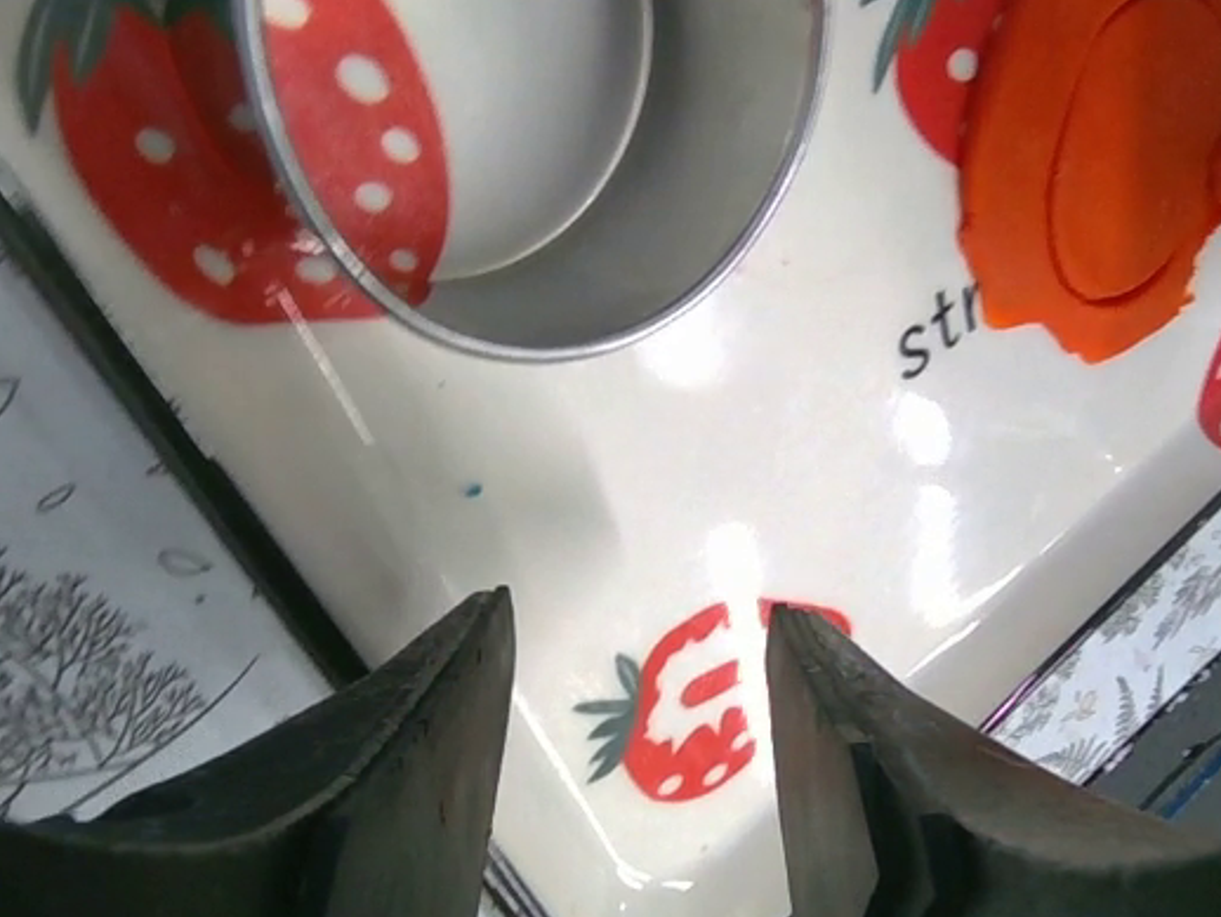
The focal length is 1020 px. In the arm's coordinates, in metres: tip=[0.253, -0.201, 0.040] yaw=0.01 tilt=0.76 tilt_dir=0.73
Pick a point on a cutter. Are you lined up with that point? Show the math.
Cutter: at (762, 189)
Going straight down, the gripper lands at: (547, 561)
Error right in the image ≈ 0.019 m
Error up in the image ≈ 0.062 m
Image right, in the arm's axes = (cos(yaw), sin(yaw)) = (cos(0.01), sin(0.01)) = (1.000, 0.010)
Image up, in the arm's axes = (-sin(yaw), cos(yaw)) = (-0.010, 1.000)
Move = error right · image right + error up · image up = 0.019 · (1.000, 0.010) + 0.062 · (-0.010, 1.000) = (0.018, 0.062) m
New position = tip + move = (0.253, -0.201) + (0.018, 0.062) = (0.271, -0.139) m
Length of the move = √(0.018² + 0.062²) = 0.065 m
Lined up (within 0.02 m)? 0.065 ≥ 0.02, so no
